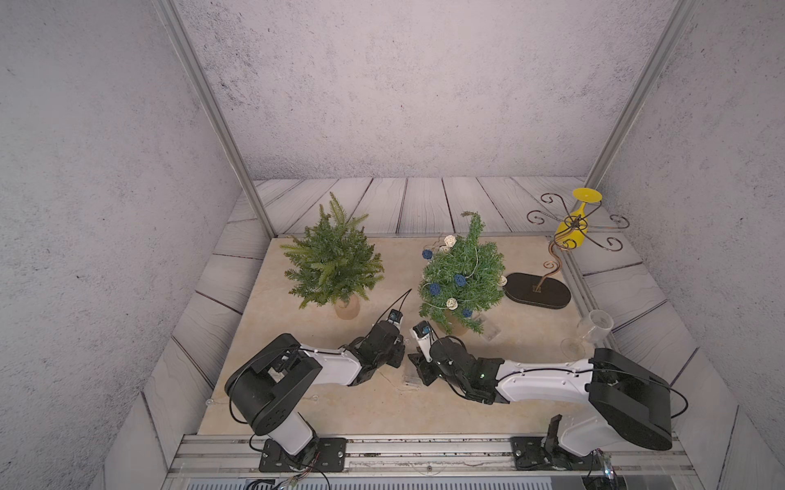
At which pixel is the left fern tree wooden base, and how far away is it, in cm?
(347, 306), 97.4 cm
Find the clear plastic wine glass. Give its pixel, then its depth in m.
(599, 322), 0.781 m
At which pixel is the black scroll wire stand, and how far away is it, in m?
(575, 228), 0.823 m
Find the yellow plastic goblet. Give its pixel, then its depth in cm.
(571, 232), 84.0 cm
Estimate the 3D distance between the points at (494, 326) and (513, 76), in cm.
72.2
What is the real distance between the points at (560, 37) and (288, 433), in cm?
108.5
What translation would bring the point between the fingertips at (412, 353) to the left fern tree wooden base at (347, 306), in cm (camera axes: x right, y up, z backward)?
-20.0, 10.8, -13.8
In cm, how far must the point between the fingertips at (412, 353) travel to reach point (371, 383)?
15.2
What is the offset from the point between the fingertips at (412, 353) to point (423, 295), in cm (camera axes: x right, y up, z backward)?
3.1, 15.8, 0.4
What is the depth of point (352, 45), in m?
0.79
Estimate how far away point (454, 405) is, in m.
0.82
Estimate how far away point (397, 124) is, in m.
0.94
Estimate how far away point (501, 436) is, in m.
0.79
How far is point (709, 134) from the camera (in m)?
0.68
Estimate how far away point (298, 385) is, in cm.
45.9
